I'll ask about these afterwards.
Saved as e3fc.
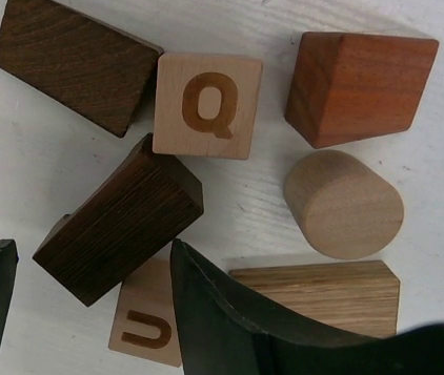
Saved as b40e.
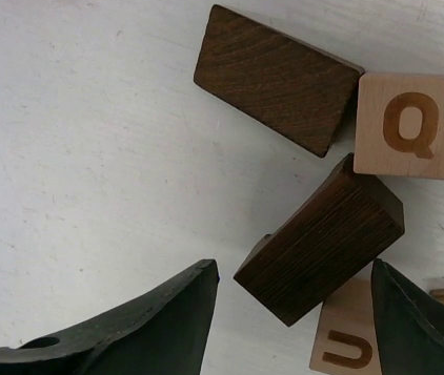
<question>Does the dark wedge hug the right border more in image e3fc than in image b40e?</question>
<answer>no</answer>
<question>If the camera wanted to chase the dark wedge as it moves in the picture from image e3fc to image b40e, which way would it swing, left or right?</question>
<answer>right</answer>
